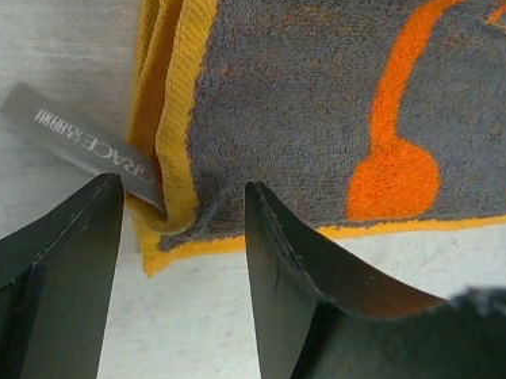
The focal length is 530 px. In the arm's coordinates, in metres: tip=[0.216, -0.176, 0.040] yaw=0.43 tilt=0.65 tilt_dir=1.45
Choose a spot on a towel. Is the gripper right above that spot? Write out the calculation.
Towel: at (386, 34)
Going straight down, the gripper lands at: (180, 190)
Error right in the image ≈ 0.071 m
Error up in the image ≈ 0.039 m
Image right, in the arm's axes = (cos(yaw), sin(yaw)) = (cos(0.43), sin(0.43)) = (0.909, 0.417)
Image up, in the arm's axes = (-sin(yaw), cos(yaw)) = (-0.417, 0.909)
Move = error right × image right + error up × image up = 0.071 × (0.909, 0.417) + 0.039 × (-0.417, 0.909) = (0.048, 0.065) m
New position = tip + move = (0.216, -0.176) + (0.048, 0.065) = (0.264, -0.111) m
Distance to move = √(0.048² + 0.065²) = 0.081 m
Lined up (within 0.02 m)? 0.081 ≥ 0.02, so no
